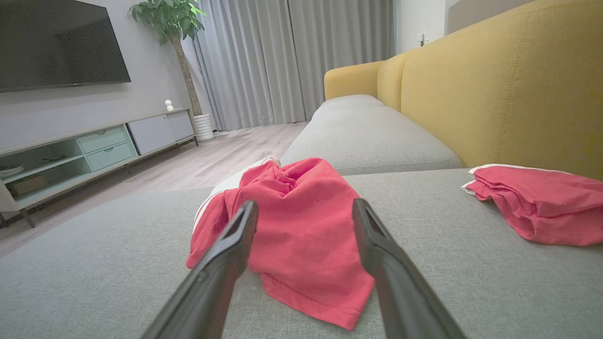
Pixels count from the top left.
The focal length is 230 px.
- does the garment @ [297, 226] sit further than 0.47 metres away from the lens
- No
- depth from camera for pixel [247, 146]
- About 2.66 metres
- which of pixel [94, 298] and pixel [317, 71] does the camera see from farther away
- Pixel [317, 71]
- Given pixel [355, 160] and pixel [247, 78], return the one farther from the camera.
- Pixel [247, 78]
